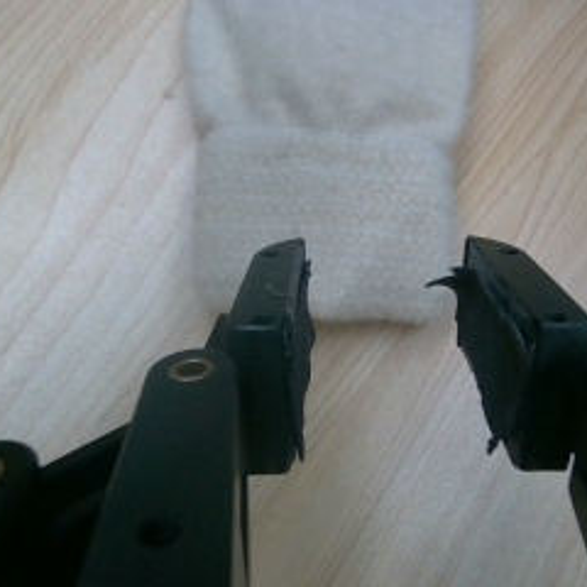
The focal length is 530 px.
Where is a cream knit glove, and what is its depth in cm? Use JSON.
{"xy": [328, 79], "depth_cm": 16.2}
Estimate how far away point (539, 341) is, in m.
0.077
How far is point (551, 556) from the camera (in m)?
0.147
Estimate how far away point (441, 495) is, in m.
0.148
